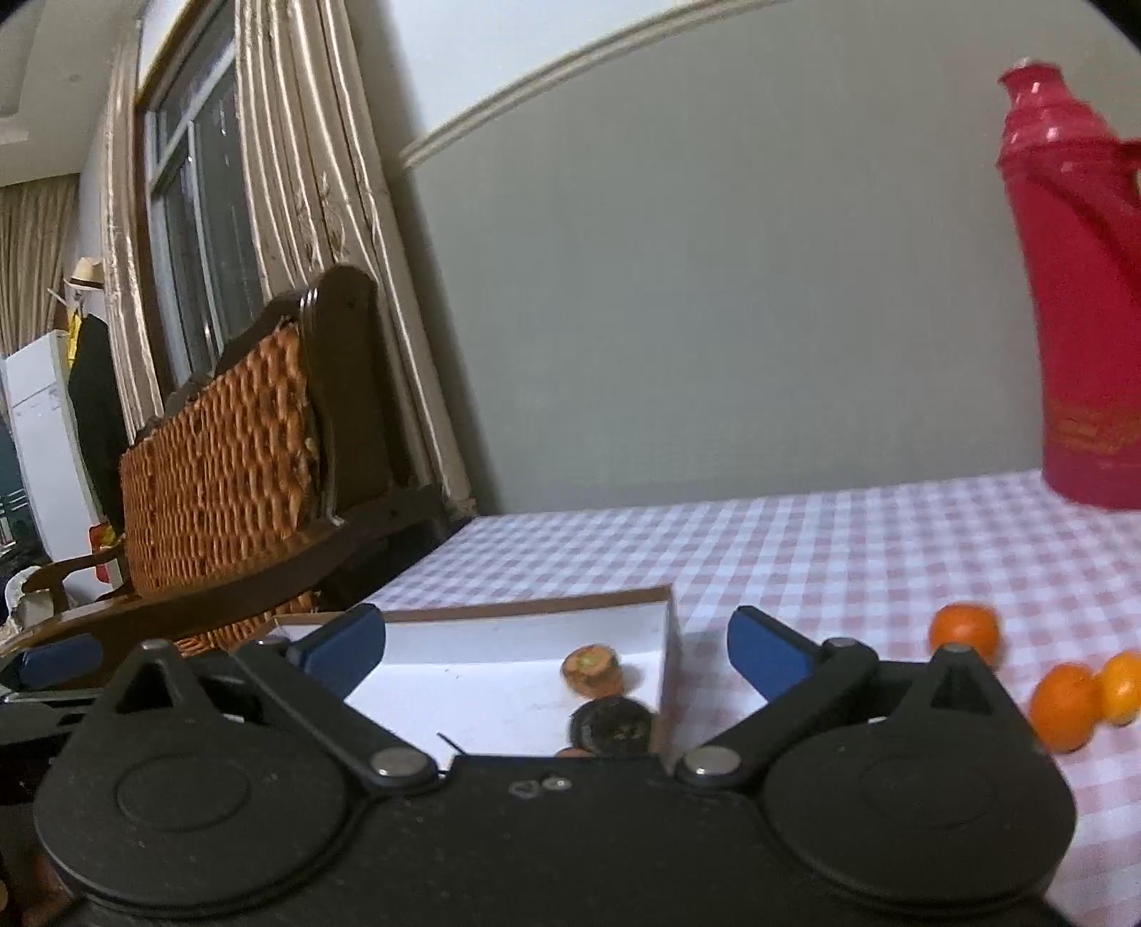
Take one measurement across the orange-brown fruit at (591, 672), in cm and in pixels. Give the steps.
Actual span ~ 3.3 cm
Endpoints: (563, 678), (621, 666)
Span in pixels = sqrt((621 - 563)**2 + (678 - 666)**2) = 59 px
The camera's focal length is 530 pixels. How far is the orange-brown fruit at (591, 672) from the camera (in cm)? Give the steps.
Distance from the camera = focal length * actual span / span in pixels = 530 * 3.3 / 59 = 29.6 cm
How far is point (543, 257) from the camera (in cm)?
60.6
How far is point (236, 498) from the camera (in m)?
0.759
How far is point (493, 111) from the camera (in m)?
0.566
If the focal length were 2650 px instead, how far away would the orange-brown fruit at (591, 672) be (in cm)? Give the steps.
Distance from the camera = focal length * actual span / span in pixels = 2650 * 3.3 / 59 = 148.2 cm
